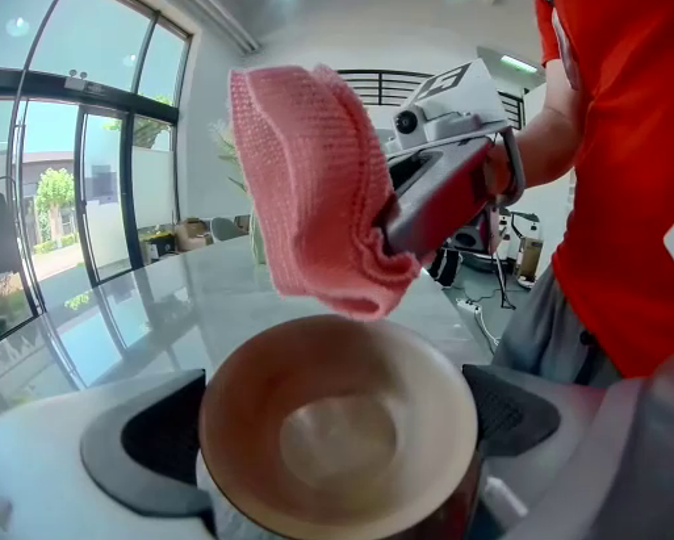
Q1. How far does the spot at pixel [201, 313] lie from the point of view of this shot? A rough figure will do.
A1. Its depth is about 25 centimeters.

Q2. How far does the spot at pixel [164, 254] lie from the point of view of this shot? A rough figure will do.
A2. Its depth is about 264 centimeters.

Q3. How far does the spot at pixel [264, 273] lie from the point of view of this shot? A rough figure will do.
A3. Its depth is about 41 centimeters.

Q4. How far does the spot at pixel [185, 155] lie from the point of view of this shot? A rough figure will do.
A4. Its depth is about 281 centimeters.

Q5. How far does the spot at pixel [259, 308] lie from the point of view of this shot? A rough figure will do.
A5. Its depth is about 27 centimeters.

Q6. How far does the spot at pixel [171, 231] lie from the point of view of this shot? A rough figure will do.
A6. Its depth is about 271 centimeters.

